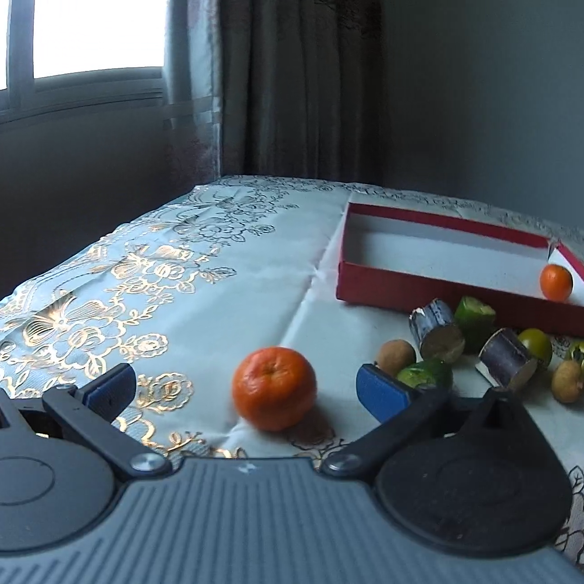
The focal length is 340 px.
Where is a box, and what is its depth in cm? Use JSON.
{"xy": [427, 220], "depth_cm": 37.7}
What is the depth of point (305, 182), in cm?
66.5
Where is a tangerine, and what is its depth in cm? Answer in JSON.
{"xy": [274, 389], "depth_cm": 15.5}
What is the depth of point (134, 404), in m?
0.18
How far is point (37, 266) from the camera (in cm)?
69.8
